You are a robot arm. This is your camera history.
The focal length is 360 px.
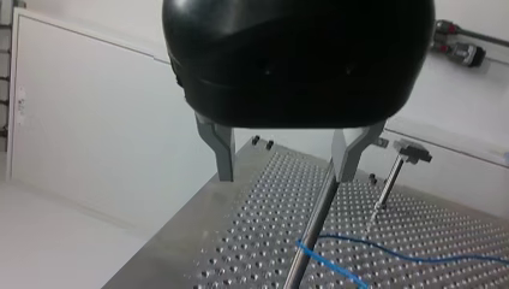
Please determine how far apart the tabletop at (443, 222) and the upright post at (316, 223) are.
42.8 cm
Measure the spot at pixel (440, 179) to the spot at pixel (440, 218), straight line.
58.3 cm
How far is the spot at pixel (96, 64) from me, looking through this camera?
128.1 cm
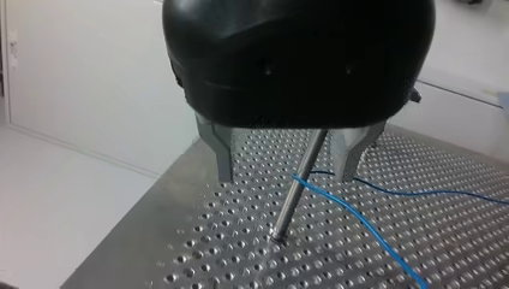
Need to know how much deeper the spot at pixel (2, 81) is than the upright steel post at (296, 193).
134.2 cm
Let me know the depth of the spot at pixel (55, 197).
126.1 cm
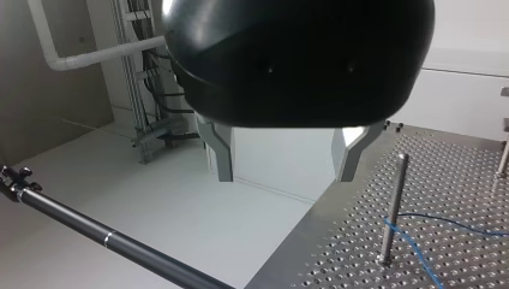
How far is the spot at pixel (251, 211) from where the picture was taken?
170.4 cm
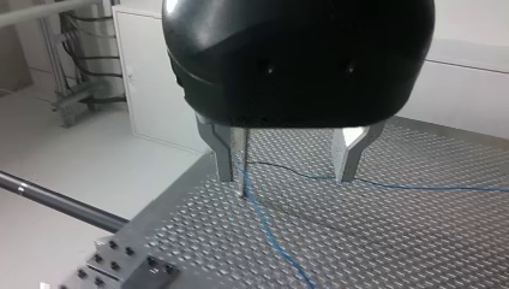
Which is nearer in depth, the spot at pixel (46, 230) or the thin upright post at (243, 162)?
the thin upright post at (243, 162)
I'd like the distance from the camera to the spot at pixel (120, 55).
186.2 cm
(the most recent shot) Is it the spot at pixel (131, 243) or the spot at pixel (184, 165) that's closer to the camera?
the spot at pixel (131, 243)
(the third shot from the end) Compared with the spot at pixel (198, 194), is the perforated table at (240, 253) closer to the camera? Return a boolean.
true
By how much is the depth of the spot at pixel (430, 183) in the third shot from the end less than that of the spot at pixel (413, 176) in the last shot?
18.0 cm
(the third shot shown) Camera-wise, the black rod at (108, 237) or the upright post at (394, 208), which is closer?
the upright post
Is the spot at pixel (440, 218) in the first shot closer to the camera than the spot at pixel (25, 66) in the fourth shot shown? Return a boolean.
true
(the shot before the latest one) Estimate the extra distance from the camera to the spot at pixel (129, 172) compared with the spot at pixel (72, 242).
45.3 cm
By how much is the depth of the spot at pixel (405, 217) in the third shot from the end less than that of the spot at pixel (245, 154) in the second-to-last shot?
139.2 cm
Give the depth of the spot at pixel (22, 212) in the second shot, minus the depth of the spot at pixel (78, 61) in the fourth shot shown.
-97.3 cm
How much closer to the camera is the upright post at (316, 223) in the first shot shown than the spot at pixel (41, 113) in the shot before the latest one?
206.6 cm
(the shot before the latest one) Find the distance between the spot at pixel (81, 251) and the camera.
157.2 cm
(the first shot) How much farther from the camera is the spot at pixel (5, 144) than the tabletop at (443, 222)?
111.8 cm
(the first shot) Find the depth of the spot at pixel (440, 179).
113.0 cm
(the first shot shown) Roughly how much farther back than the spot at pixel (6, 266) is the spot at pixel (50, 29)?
17.1 cm
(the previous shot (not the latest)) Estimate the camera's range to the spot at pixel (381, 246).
50.6 cm
